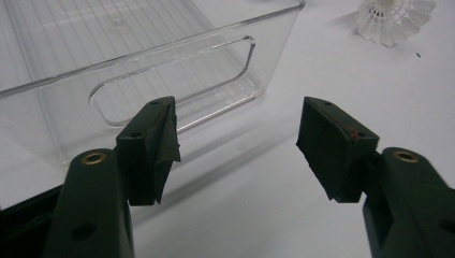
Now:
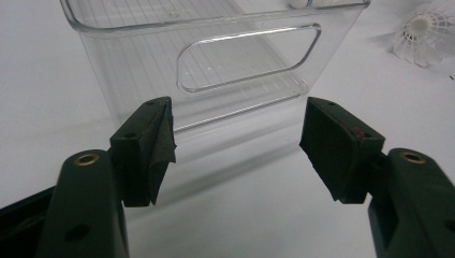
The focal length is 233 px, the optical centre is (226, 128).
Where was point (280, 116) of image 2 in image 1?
[235, 124]
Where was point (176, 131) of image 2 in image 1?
hidden
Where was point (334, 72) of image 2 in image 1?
[294, 65]
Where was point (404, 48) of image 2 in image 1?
[370, 28]
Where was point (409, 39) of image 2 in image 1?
[376, 16]
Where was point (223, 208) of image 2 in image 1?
[174, 233]
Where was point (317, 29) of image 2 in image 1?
[250, 41]
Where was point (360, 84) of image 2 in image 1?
[321, 75]
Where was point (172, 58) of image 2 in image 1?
[82, 103]
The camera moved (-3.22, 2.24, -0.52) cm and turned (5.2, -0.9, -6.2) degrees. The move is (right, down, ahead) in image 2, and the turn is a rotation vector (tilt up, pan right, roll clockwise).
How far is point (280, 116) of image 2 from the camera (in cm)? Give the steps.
Same point in image 1: (235, 124)
Lens distortion: small
Without the rotation = (235, 124) rotated by (-5.2, 0.9, 6.2) degrees = (238, 146)
Shift in x = 238 - 280 = -42 px
Pixels from centre = 238 - 226 = 12 px
Depth = (focal length × move right - pixels from centre × move ahead) / shift = (233 × (-3.22) - 12 × (-0.52)) / (-42) = (-750.26 - (-6.24)) / (-42) = -744.02 / (-42) = 17.7 cm
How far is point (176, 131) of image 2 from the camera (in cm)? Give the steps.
Same point in image 1: hidden, so can't triangulate
Depth ≈ 15.1 cm
